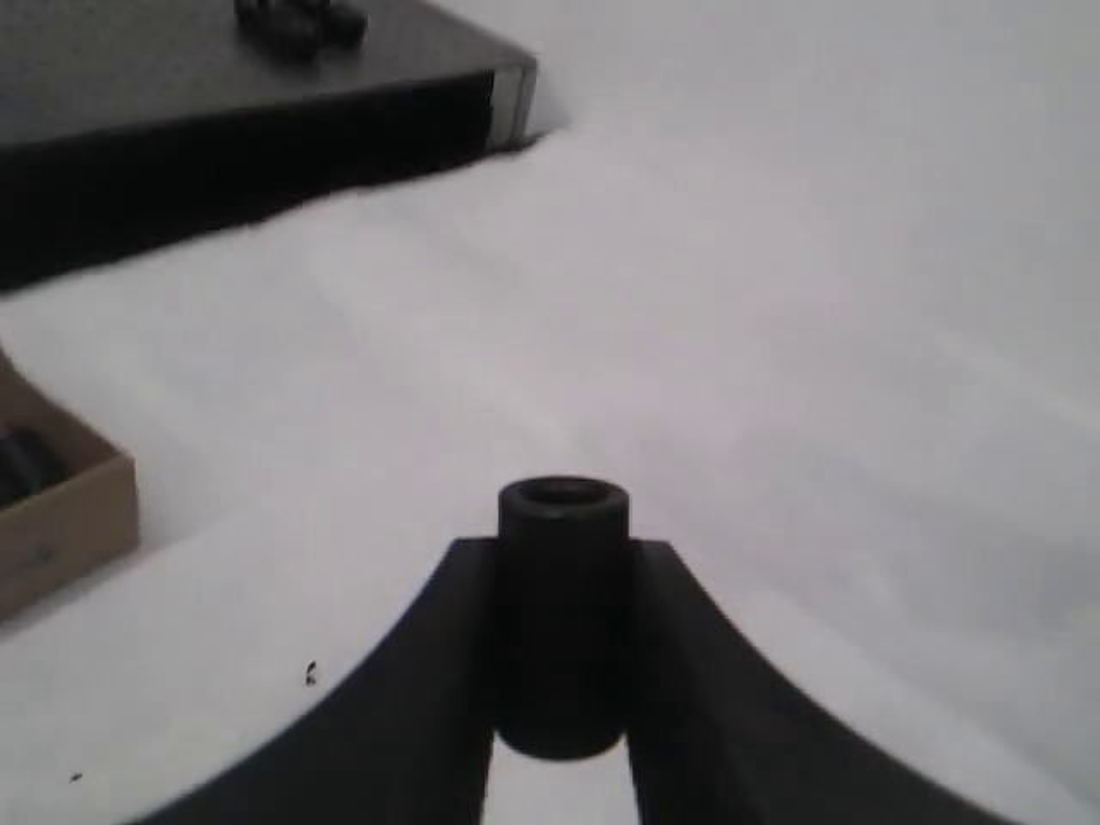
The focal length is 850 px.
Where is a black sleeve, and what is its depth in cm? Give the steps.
Position in the image: (562, 609)
Opposite edges: (562, 476), (562, 760)
Apparent span = 760 − 476 = 284 px
Physical span ≈ 3.6 cm
Distance = focal length × physical span / apparent span = 850 × 3.6 / 284 = 10.8 cm
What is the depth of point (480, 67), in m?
0.78
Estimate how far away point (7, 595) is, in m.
0.37
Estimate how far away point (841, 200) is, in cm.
69.6
